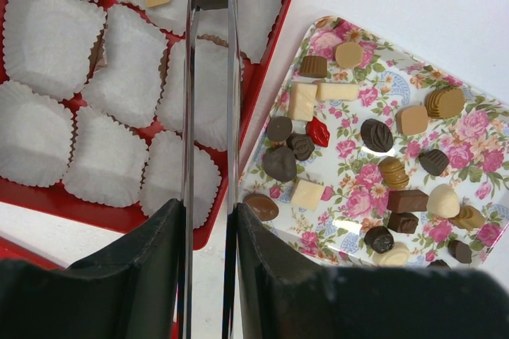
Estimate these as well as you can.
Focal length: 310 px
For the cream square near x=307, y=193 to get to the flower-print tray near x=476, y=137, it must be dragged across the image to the right.
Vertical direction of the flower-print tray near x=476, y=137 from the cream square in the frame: up
